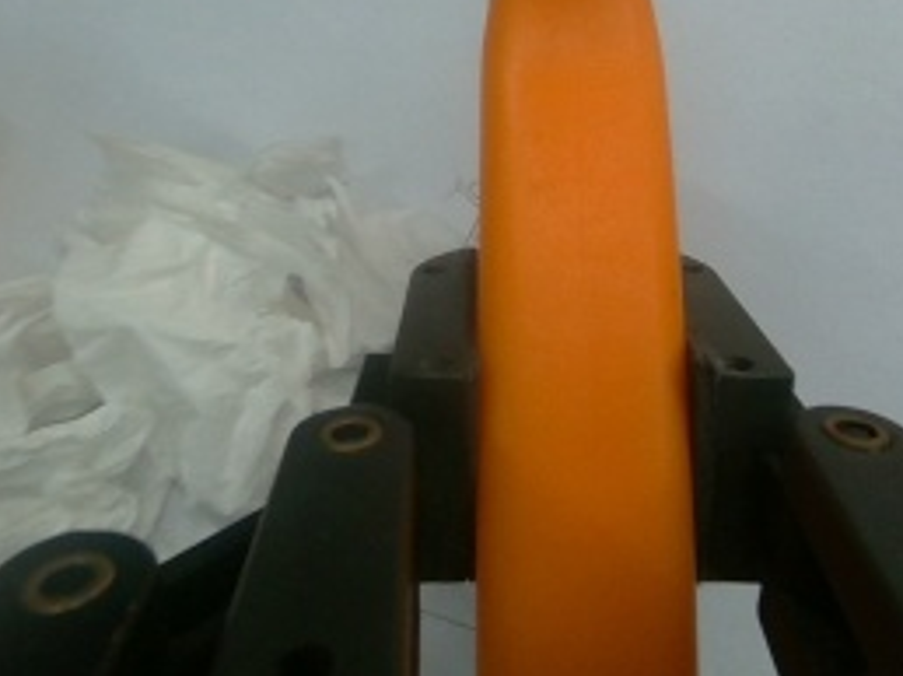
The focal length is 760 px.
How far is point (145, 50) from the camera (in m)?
0.239
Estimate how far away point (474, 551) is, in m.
0.079
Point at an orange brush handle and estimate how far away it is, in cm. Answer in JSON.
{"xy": [586, 562], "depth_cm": 7.4}
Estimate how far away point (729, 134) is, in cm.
22.6
